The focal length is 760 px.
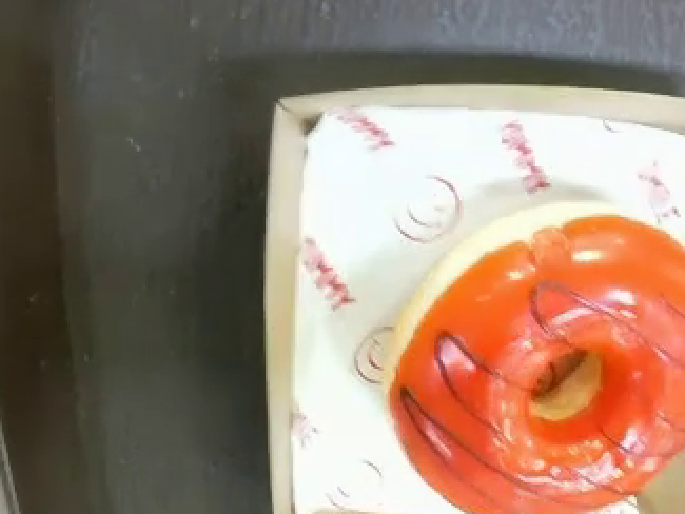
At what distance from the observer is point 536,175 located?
193 millimetres

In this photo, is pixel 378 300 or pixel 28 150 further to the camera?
pixel 378 300

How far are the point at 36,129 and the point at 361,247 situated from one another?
0.089m

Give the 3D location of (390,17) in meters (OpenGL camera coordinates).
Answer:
(0.012, 0.062, -0.193)

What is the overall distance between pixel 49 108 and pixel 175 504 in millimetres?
129

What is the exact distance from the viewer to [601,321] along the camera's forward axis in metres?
0.183

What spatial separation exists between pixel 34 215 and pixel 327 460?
0.108m

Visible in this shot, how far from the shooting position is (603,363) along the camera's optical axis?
0.645ft

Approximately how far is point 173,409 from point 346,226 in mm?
78

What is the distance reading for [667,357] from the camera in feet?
0.620

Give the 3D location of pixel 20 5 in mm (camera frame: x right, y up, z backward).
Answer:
(-77, 61, -166)

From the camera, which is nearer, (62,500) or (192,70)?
(192,70)

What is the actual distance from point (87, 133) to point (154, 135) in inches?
0.70

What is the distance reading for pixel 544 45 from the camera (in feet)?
0.661

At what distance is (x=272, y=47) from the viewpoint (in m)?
0.190

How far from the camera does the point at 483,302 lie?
0.183 meters

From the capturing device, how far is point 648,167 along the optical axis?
195 mm

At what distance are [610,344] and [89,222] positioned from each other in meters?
0.140

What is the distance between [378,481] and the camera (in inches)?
8.73

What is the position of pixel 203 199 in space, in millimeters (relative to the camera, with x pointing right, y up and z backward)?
(-37, 16, -200)

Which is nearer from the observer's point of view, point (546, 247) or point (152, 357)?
point (546, 247)
